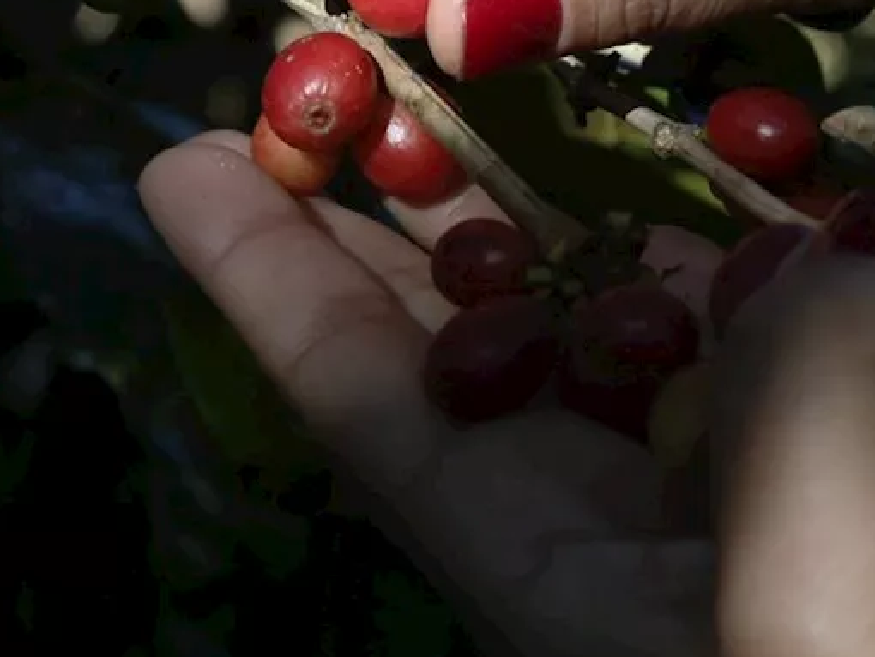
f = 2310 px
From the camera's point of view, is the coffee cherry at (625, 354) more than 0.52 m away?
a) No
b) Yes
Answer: a
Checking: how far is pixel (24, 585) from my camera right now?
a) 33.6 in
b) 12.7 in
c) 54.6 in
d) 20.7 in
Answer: b
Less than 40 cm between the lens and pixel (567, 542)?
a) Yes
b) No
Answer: a
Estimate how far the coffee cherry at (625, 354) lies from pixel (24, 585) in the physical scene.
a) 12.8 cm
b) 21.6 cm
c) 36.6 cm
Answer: a
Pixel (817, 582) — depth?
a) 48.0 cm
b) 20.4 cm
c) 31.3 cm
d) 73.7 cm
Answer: b
